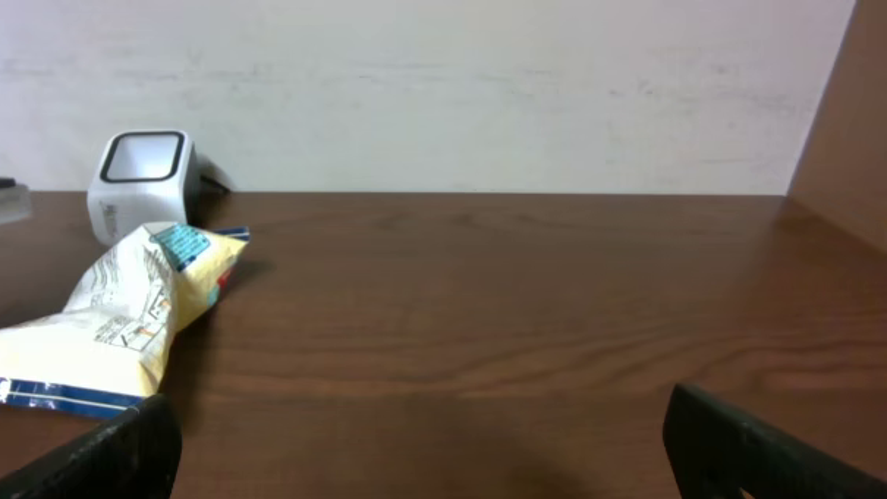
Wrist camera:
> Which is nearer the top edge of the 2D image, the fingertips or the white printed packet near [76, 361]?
the white printed packet near [76, 361]
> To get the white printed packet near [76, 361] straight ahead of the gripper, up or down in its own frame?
down
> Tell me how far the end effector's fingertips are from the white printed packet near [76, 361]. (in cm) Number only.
25.6
